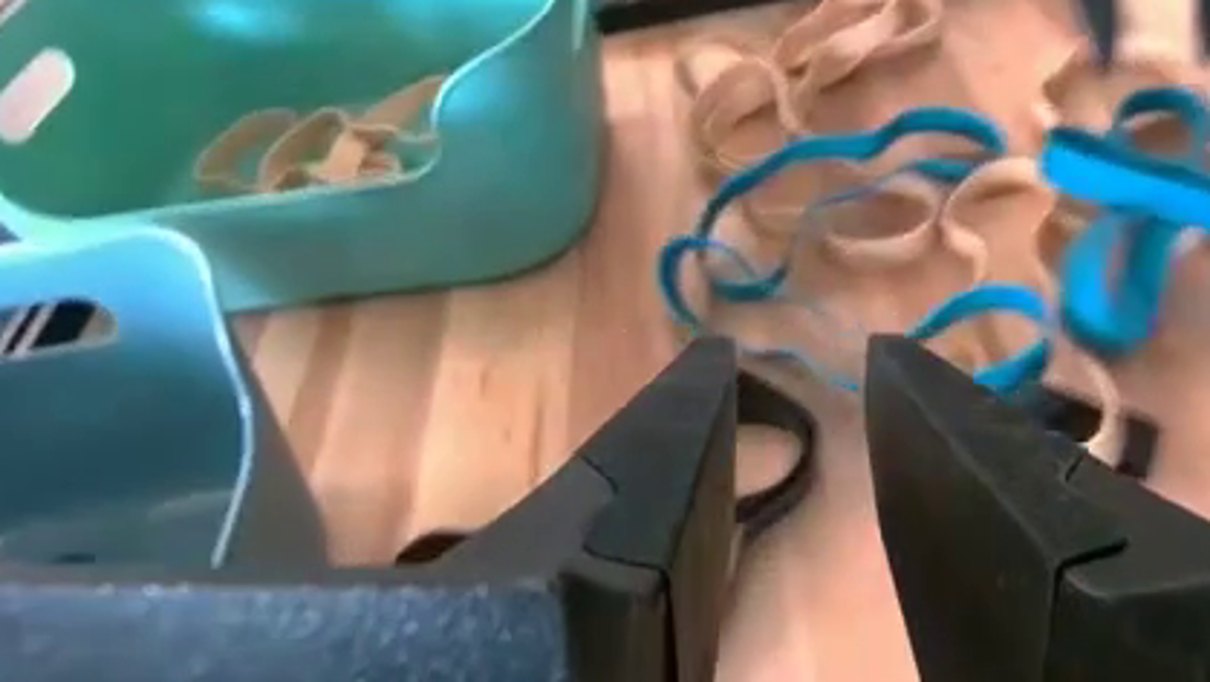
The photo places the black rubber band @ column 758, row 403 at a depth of 33 centimetres.
